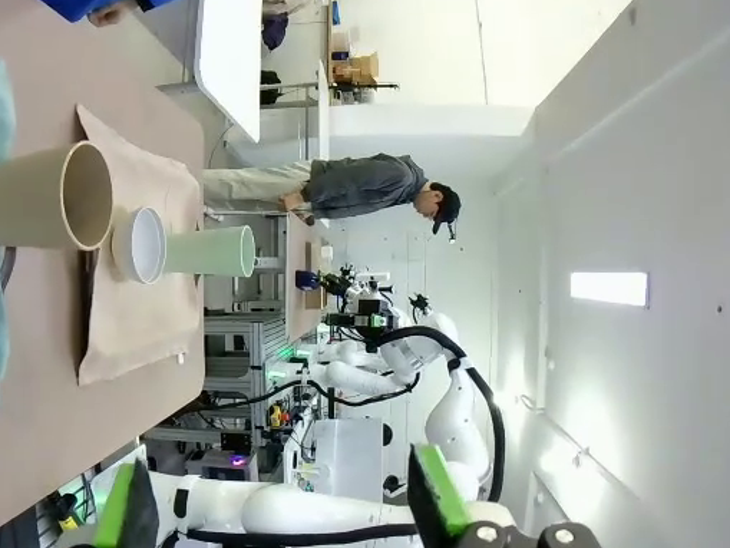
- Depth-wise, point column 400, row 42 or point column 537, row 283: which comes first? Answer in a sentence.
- Point column 537, row 283 sits closer.
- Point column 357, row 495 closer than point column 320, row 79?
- Yes
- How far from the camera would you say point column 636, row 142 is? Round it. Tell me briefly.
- Depth: 2.6 m.
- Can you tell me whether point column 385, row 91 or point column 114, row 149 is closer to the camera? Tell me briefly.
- Point column 114, row 149, it seems.
